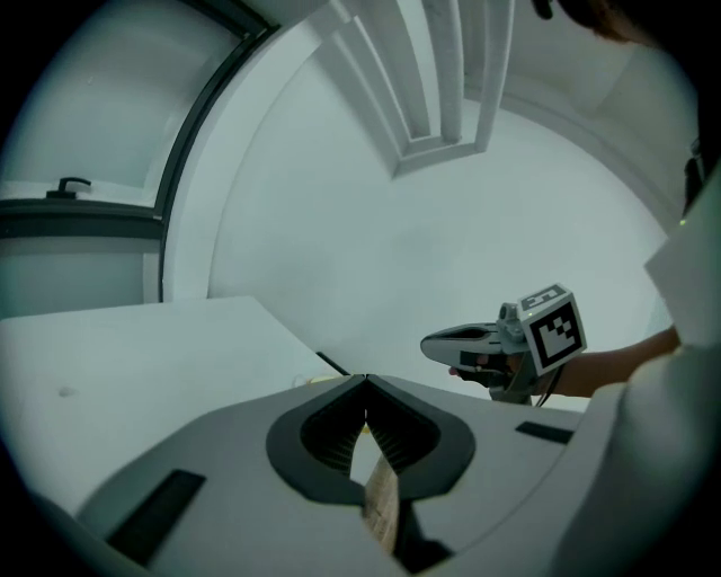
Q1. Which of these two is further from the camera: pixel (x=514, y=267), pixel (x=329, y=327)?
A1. pixel (x=329, y=327)

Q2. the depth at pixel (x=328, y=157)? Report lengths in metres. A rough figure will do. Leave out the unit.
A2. 0.58

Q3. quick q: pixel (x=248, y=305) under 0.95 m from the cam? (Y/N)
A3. Y

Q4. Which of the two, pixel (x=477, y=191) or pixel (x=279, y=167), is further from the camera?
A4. pixel (x=477, y=191)

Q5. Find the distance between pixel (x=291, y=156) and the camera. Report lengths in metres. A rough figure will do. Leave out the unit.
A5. 0.46

